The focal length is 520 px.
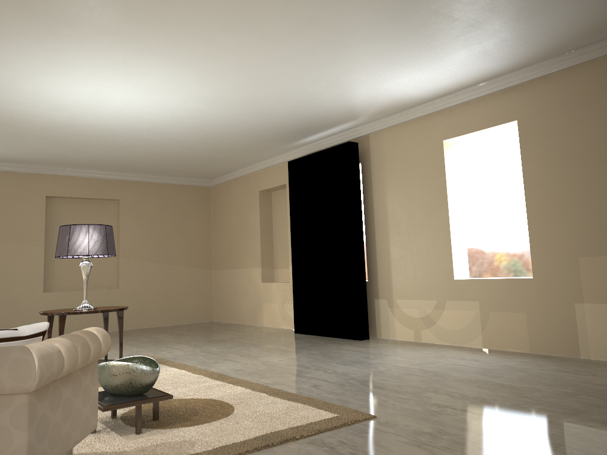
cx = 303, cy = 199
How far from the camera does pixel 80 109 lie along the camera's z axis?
5030 mm

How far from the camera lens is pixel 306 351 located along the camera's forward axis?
4892 millimetres

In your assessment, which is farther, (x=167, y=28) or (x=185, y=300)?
(x=185, y=300)

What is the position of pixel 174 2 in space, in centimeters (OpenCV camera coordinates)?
(-77, -118, 315)

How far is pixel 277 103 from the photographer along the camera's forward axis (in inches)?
200

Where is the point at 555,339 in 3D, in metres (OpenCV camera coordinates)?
(1.98, 1.10, 4.13)

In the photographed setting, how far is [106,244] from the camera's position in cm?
429

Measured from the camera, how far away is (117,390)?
2.56 meters

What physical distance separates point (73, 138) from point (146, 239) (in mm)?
2462

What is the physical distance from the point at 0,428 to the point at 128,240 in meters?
6.71

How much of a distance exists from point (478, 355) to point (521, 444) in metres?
2.25

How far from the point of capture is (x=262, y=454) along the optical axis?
2148 millimetres

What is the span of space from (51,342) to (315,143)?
17.0 ft

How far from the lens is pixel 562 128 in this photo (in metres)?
4.17

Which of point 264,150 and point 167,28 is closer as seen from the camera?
point 167,28

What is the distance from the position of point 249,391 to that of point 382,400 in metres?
0.84

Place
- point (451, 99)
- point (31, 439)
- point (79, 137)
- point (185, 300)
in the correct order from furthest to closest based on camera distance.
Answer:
point (185, 300) → point (79, 137) → point (451, 99) → point (31, 439)

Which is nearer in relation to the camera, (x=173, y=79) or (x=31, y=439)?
(x=31, y=439)

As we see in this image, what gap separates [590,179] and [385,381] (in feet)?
7.17

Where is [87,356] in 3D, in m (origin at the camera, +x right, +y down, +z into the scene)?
(-0.75, 0.55, 1.83)

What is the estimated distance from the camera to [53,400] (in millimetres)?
1667

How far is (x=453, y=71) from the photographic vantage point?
444 cm

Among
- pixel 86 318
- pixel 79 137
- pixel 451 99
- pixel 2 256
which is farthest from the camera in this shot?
pixel 86 318
